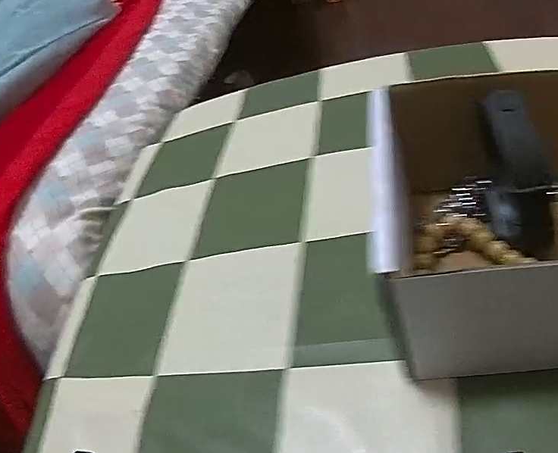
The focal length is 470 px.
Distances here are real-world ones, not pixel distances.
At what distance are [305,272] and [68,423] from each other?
0.157 metres

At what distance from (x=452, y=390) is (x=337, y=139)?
0.652 feet

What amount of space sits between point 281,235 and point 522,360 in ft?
0.497

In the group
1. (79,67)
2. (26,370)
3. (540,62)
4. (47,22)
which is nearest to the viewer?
(540,62)

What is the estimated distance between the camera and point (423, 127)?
8.79 inches

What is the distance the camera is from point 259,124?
372mm

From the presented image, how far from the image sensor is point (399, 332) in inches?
6.10

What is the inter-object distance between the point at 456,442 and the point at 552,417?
0.040 meters

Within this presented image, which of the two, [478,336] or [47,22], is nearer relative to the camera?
[478,336]

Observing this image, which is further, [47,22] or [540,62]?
[47,22]

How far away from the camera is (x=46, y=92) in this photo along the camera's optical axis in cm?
57.4

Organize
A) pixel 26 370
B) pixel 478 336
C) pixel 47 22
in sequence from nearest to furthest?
pixel 478 336, pixel 26 370, pixel 47 22

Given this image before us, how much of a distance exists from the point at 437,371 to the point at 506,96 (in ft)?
0.416

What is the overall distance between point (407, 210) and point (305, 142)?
12.9 cm

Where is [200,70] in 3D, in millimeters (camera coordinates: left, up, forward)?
(112, 228, 641)

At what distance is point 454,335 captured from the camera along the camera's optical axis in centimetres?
15.1

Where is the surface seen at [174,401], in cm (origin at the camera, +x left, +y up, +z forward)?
(5.2, -8.4, 21.1)

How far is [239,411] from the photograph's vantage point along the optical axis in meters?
0.196

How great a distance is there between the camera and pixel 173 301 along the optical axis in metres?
0.262

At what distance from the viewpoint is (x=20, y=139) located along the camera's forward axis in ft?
1.536

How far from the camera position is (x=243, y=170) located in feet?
1.088

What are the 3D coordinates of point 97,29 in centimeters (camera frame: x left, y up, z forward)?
(31.6, 36.1, 73.2)

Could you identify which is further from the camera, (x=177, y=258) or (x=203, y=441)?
(x=177, y=258)
